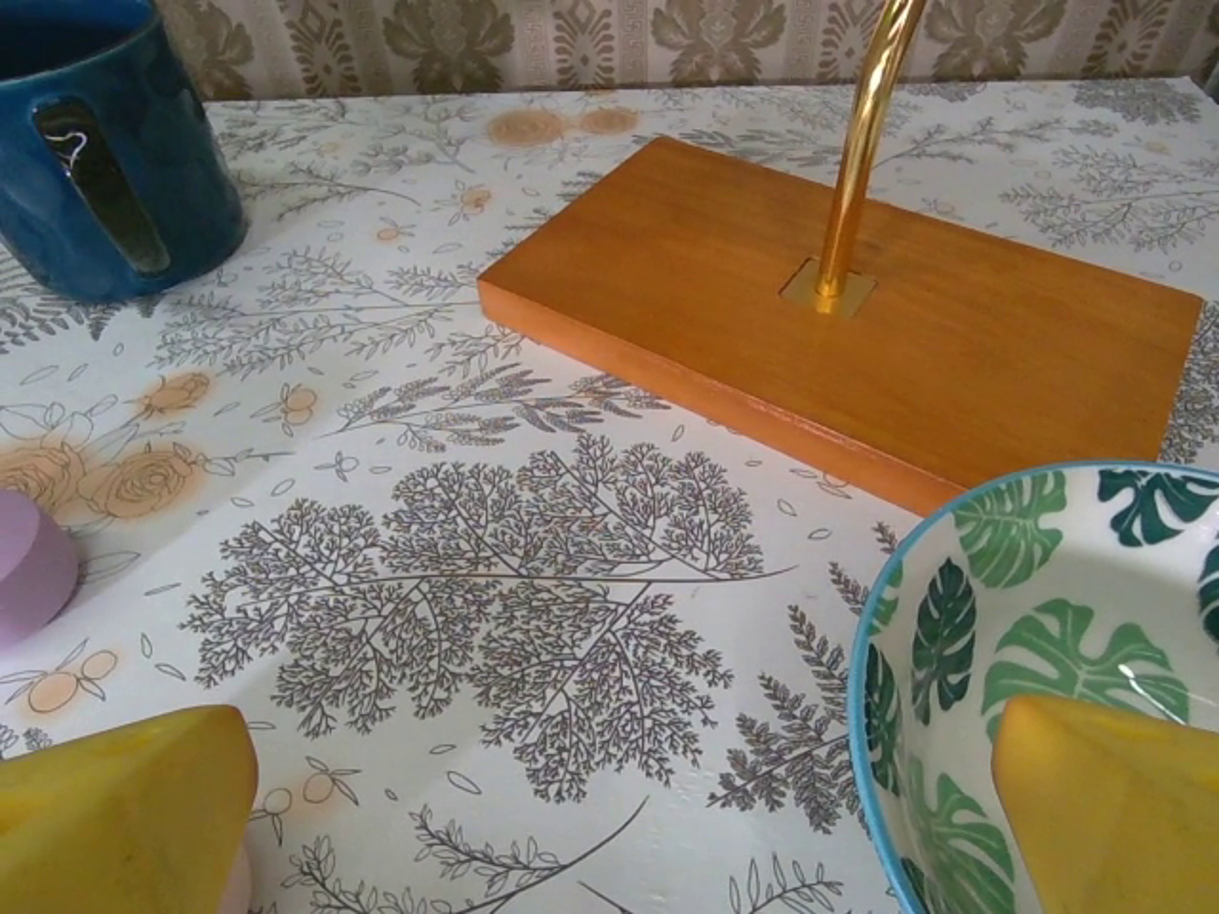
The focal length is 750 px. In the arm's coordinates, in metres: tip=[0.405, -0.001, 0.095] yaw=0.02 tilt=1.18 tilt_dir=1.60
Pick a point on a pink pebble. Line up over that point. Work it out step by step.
Pink pebble: at (35, 551)
Going straight down, the gripper lands at: (636, 891)
Error right in the image ≈ -0.149 m
Error up in the image ≈ 0.073 m
Image right, in the arm's axes = (cos(yaw), sin(yaw)) = (cos(0.02), sin(0.02)) = (1.000, 0.020)
Image up, in the arm's axes = (-sin(yaw), cos(yaw)) = (-0.020, 1.000)
Move = error right × image right + error up × image up = -0.149 × (1.000, 0.020) + 0.073 × (-0.020, 1.000) = (-0.150, 0.070) m
Goal = tip + move = (0.405, -0.001) + (-0.150, 0.070) = (0.255, 0.069) m
Length of the move = √((-0.150)² + 0.070²) = 0.166 m
Lined up to begin with (within 0.02 m)? 0.166 ≥ 0.02, so no
